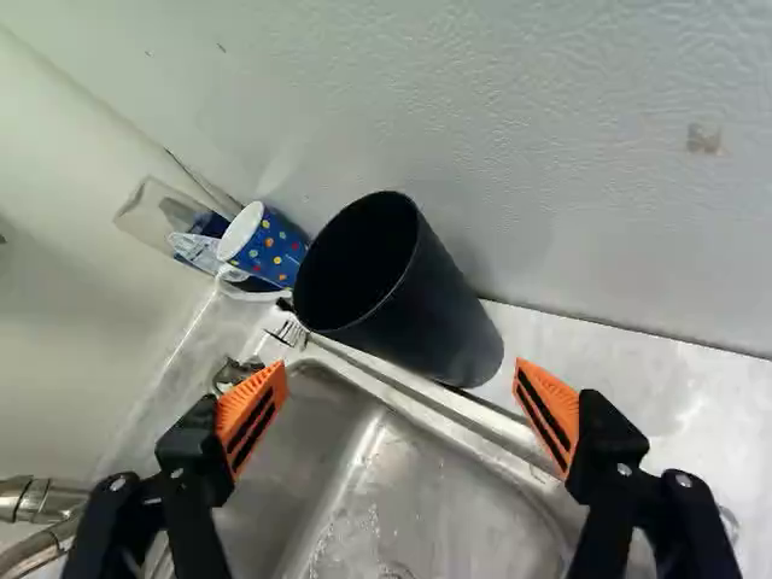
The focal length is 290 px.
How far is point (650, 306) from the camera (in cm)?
17.9
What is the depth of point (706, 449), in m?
0.17
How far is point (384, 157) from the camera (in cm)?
17.4
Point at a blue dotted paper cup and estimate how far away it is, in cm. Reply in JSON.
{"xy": [261, 244], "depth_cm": 34.4}
